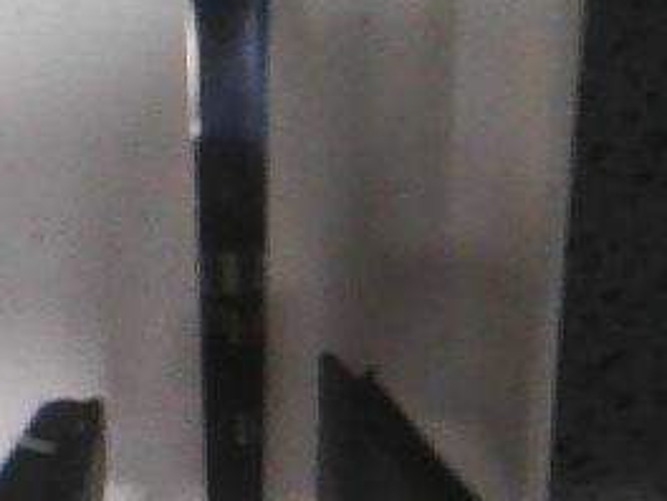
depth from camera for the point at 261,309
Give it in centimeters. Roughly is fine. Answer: 13
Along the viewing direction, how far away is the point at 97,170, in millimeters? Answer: 124
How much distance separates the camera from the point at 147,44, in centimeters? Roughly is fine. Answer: 12
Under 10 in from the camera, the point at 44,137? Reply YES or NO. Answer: YES
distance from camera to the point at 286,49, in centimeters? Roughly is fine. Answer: 12
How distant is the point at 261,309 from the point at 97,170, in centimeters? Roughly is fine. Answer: 2
